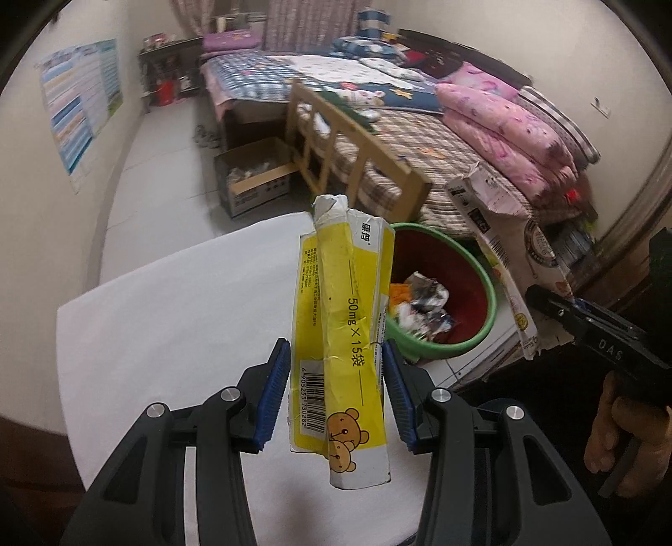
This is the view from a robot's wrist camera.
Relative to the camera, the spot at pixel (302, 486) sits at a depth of 23.4 cm.
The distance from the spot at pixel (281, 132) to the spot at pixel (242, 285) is 92.5 cm.
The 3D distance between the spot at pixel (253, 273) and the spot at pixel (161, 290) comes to 15.5 cm.
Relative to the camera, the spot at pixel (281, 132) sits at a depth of 99.2 cm.
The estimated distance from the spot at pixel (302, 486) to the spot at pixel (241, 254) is 34.6 cm.
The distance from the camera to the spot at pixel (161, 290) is 33.4 cm.
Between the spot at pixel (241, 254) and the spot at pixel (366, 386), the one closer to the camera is the spot at pixel (366, 386).
